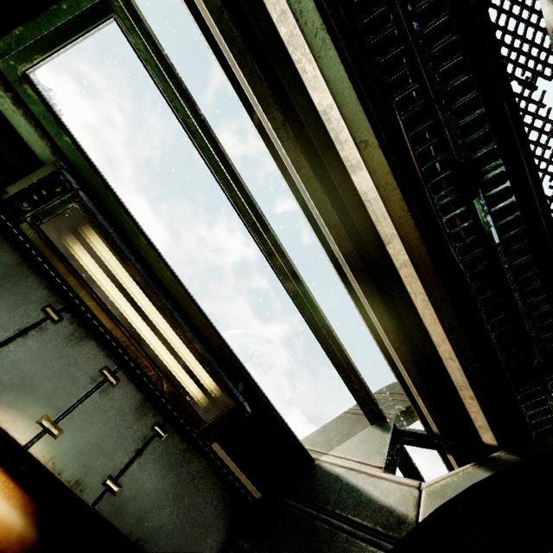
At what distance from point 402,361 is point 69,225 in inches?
91.4

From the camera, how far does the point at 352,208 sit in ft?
4.89

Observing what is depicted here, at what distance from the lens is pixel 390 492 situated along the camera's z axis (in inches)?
73.6

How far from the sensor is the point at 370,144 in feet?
4.21

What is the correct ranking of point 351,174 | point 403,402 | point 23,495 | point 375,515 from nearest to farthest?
point 351,174 < point 23,495 < point 375,515 < point 403,402

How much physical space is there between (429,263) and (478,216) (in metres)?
0.31

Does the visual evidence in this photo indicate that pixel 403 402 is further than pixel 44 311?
Yes

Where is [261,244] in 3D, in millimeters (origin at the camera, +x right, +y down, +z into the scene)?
(-105, -218, 1915)

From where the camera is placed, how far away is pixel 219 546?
2.07m

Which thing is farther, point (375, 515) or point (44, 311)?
point (375, 515)

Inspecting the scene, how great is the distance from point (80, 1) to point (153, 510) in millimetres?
3079

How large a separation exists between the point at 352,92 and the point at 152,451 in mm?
2447

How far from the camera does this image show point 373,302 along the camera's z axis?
1745mm

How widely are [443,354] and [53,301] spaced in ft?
8.01

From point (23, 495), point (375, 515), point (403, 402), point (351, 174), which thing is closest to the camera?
point (351, 174)

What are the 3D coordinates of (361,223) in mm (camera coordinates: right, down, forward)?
(464, -290, 1507)

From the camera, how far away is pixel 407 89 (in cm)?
120

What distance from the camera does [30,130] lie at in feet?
5.23

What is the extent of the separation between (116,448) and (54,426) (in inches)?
15.5

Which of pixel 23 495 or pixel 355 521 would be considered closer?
pixel 23 495

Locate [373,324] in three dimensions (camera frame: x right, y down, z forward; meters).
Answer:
(0.65, 0.32, 1.84)

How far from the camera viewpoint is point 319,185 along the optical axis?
1.51m

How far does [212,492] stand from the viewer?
7.01 feet
